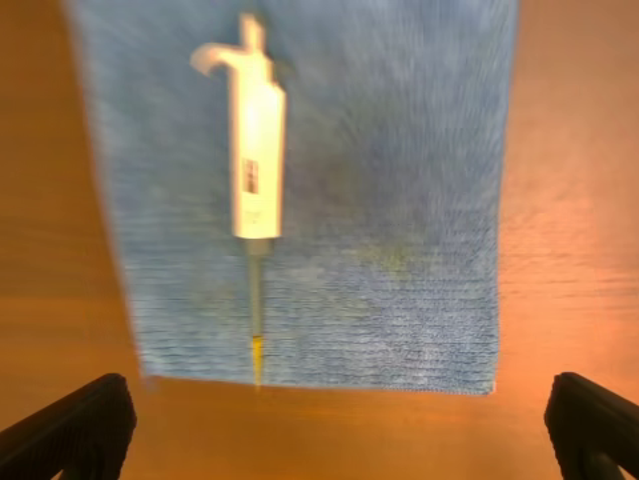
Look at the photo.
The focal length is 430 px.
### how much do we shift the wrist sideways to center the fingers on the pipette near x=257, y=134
left 5.3 cm

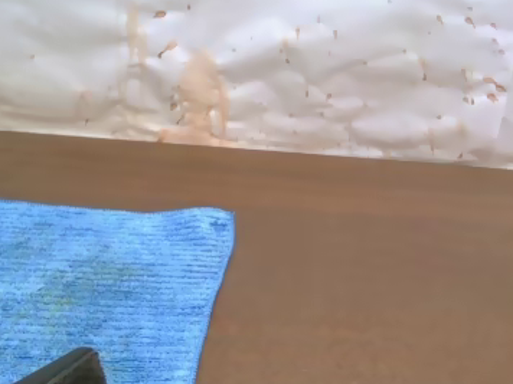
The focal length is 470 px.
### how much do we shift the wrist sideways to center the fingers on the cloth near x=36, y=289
left 21.6 cm

